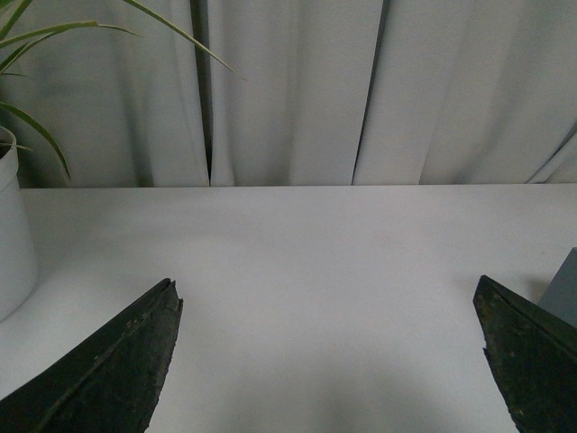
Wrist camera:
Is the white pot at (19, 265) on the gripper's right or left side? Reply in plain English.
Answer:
Left!
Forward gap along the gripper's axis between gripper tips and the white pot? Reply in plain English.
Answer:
The white pot is 17 centimeters ahead.
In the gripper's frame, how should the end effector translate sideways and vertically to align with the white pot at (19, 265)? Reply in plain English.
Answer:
The gripper should go 25 centimeters to the left and 12 centimeters down.
